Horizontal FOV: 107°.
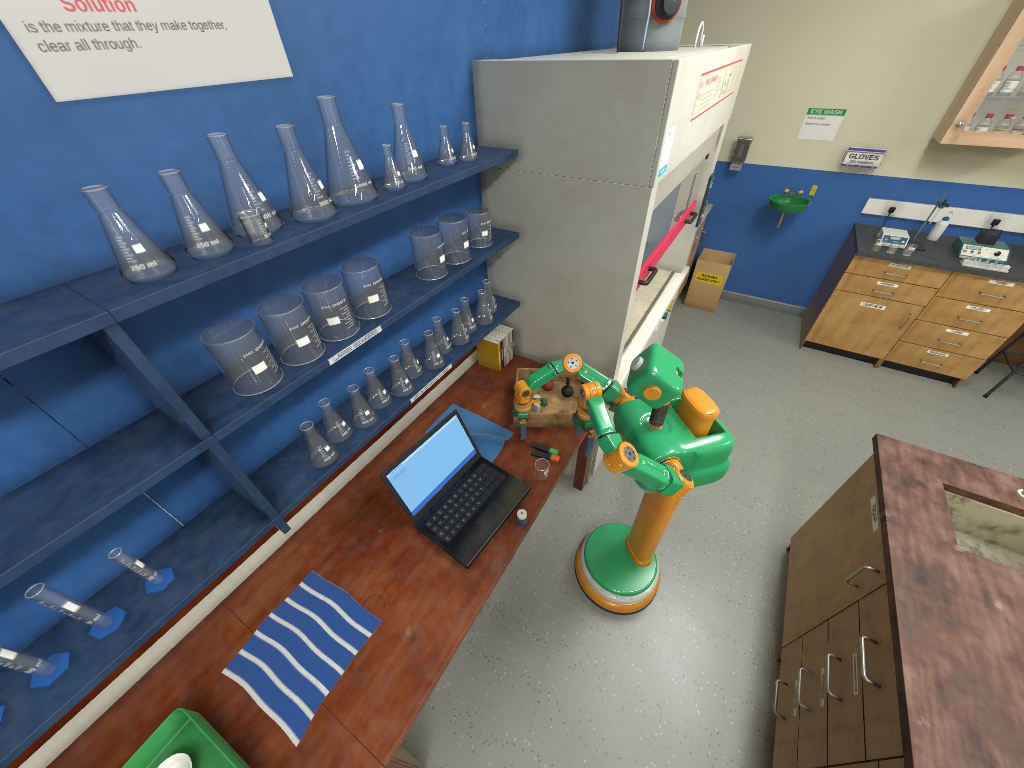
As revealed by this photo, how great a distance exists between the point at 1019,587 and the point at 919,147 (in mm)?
3164

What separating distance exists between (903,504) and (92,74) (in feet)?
7.573

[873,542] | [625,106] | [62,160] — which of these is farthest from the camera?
[873,542]

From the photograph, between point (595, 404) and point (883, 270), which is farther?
point (883, 270)

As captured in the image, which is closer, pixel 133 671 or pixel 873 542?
pixel 133 671

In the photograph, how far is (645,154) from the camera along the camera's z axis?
3.940 ft

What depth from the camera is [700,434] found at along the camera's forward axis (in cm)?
121.1

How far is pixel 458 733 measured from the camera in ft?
5.138

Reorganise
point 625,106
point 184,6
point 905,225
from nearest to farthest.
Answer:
1. point 184,6
2. point 625,106
3. point 905,225

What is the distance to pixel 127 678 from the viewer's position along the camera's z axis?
1.003m

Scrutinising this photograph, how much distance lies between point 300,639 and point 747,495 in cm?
238.5

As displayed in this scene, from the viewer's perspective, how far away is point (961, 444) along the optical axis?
2570 millimetres

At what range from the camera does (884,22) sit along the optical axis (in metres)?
2.505

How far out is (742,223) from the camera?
3.563 meters

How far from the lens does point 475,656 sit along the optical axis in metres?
1.760

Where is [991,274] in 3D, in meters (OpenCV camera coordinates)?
(3.101, -0.708, 2.475)

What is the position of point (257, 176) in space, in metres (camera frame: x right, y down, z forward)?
(-0.586, -0.477, 0.881)

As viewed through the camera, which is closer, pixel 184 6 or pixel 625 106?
pixel 184 6

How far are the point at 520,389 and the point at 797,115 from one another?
11.205ft

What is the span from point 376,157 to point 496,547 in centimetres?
126.6

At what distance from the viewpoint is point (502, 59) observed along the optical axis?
4.309 ft

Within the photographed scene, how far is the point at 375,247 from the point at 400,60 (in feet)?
1.691

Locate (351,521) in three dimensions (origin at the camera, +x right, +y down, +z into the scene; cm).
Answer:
(-56.8, 48.7, 135.5)
